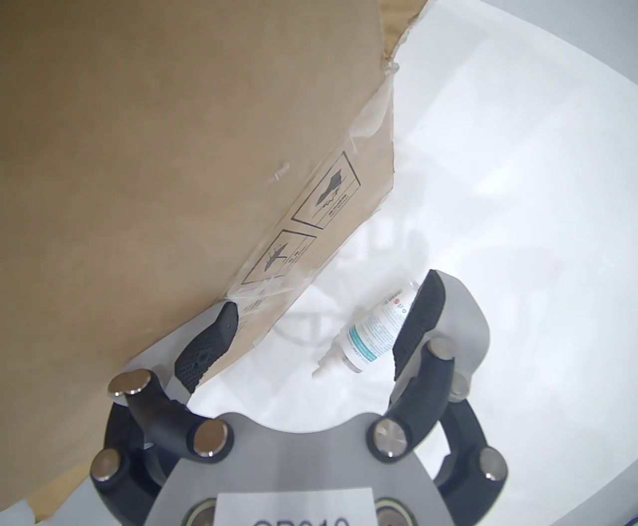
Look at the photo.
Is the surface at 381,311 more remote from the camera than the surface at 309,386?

No.

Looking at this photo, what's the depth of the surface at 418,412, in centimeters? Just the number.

6.3

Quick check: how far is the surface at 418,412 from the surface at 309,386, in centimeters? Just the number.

23.7

